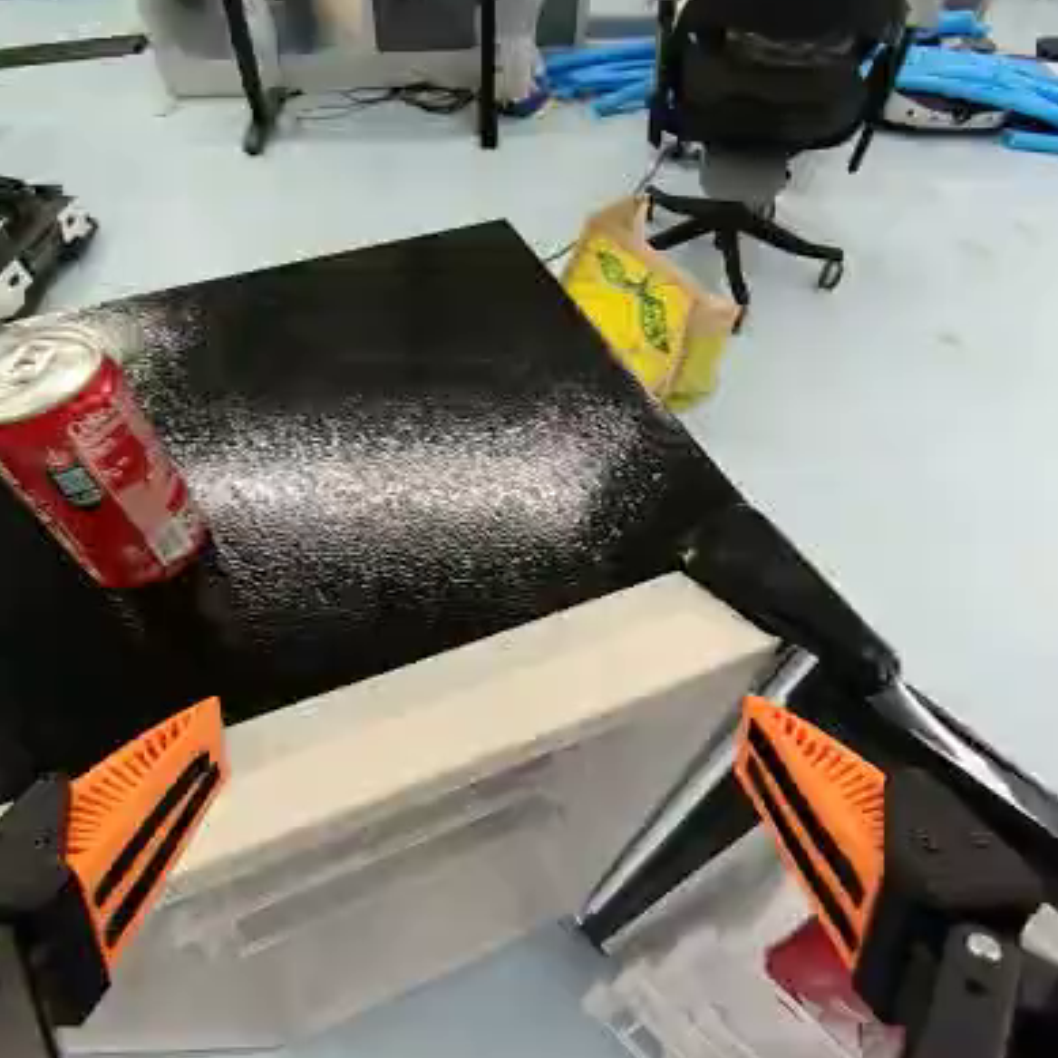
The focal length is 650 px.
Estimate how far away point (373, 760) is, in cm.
25.2
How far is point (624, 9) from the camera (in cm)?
255.2
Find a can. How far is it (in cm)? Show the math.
Position in the image: (88, 458)
Opposite edges: (23, 496), (143, 416)
Span in pixels = sqrt((143 - 23)^2 + (496 - 416)^2) = 144 px
Actual span: about 5.3 cm
Distance = focal length * actual span / span in pixels = 650 * 5.3 / 144 = 23.9 cm
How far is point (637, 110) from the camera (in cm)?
254.9
